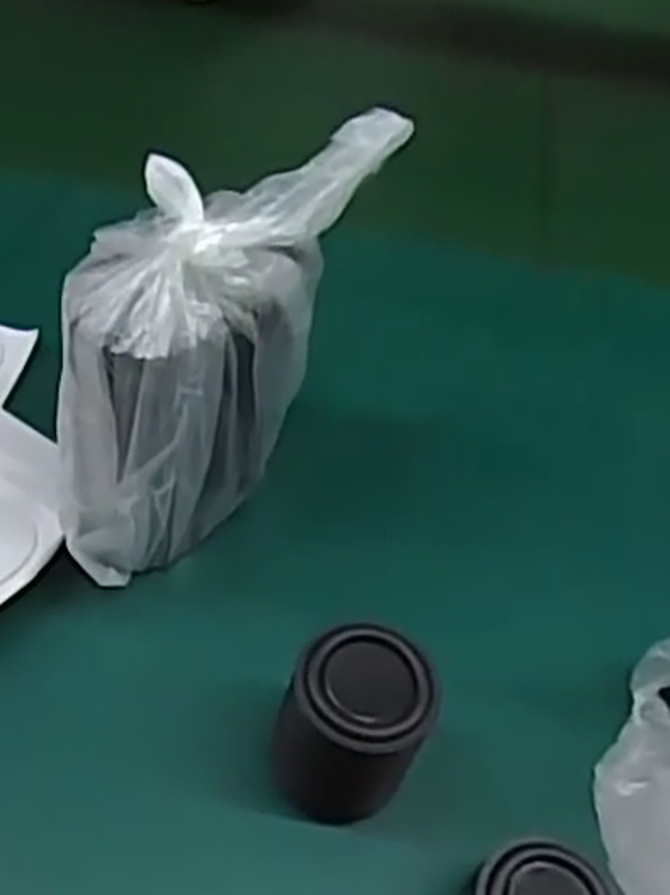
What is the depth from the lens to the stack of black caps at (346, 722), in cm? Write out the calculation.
Edge pixels: (398, 632), (307, 816)
True size across the view ≈ 6.0 cm
Apparent size = √((398 − 307)² + (816 − 632)²) = 205 px
Focal length ≈ 1150 px
Depth = focal length × true size / apparent size = 1150 × 6.0 / 205 = 33.7 cm
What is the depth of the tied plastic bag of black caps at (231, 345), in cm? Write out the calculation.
Edge pixels: (352, 117), (150, 568)
True size across the view ≈ 15.2 cm
Apparent size = √((352 − 150)² + (568 − 117)²) = 494 px
Depth = focal length × true size / apparent size = 1150 × 15.2 / 494 = 35.4 cm
